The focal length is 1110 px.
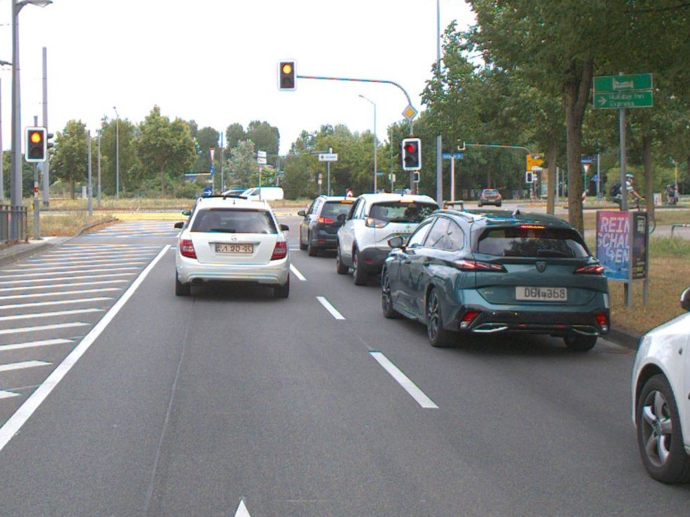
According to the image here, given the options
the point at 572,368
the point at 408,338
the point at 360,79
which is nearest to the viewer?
the point at 572,368

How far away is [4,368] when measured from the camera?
9.65m

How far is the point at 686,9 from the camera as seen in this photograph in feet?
57.1

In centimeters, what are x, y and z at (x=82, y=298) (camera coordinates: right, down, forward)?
(-389, 56, 1624)

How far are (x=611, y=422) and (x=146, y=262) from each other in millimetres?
17036

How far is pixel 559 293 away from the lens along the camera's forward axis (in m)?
11.6

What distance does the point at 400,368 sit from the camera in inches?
411

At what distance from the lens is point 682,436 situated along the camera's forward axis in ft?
21.2

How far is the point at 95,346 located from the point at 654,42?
33.5 feet

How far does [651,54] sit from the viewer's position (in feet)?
58.2

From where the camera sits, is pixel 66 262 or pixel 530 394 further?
pixel 66 262

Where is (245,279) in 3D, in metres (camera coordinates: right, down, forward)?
(-1.47, 0.29, 16.26)

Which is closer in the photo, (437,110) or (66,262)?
(66,262)

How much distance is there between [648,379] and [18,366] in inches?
223

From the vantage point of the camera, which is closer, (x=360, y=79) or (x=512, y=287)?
(x=512, y=287)

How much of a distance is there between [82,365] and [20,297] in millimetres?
6478

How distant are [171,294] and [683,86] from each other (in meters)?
8.66

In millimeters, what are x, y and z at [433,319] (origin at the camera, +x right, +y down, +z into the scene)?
(979, 642, 12592)

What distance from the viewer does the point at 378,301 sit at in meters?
17.0

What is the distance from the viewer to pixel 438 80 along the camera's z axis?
2869 cm

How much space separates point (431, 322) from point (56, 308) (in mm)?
5289

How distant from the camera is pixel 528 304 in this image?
452 inches

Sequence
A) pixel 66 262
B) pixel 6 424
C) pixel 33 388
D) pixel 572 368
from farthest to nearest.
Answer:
pixel 66 262
pixel 572 368
pixel 33 388
pixel 6 424
